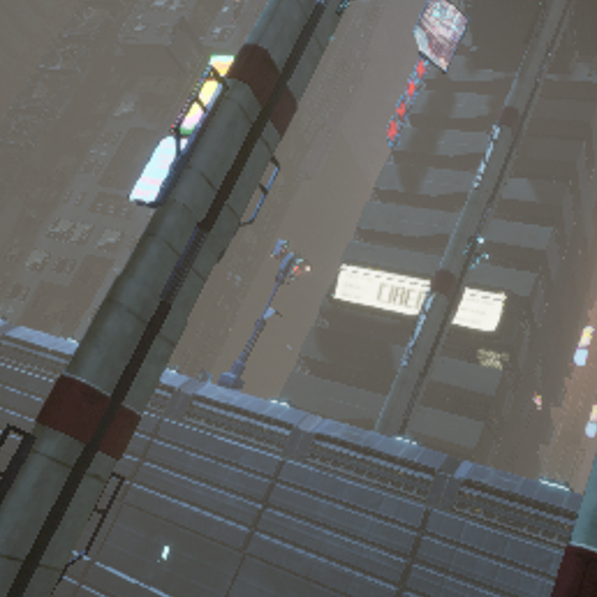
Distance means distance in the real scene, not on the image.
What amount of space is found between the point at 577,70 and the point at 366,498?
32.7m

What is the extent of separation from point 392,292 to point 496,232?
692 centimetres

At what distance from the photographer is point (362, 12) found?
235 ft

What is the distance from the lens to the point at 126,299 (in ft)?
53.4

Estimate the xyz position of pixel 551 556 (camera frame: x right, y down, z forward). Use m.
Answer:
(7.92, 8.04, 21.73)

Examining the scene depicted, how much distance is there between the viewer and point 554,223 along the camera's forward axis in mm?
42234

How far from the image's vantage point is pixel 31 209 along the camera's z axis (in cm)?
6473

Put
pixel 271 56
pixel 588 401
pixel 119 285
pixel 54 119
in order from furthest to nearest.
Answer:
pixel 588 401 → pixel 54 119 → pixel 271 56 → pixel 119 285

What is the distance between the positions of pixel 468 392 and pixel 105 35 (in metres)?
48.9

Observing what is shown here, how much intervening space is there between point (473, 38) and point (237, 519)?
33.3 m

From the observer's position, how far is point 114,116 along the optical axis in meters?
66.6

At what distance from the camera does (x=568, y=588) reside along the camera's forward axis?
9.95m

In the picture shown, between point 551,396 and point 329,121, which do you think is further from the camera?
point 329,121

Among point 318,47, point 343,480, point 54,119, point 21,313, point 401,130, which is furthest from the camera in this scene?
point 54,119

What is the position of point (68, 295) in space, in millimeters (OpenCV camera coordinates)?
(-17539, -7, 60184)

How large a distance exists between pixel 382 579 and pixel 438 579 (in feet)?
6.24

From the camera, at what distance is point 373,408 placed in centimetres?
3979

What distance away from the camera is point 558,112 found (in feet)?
146

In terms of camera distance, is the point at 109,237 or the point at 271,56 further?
the point at 109,237

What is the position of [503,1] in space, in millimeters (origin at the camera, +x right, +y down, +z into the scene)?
(11831, -16702, 42396)

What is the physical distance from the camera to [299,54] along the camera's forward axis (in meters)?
19.5

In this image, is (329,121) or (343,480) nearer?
(343,480)

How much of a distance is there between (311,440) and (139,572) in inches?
316
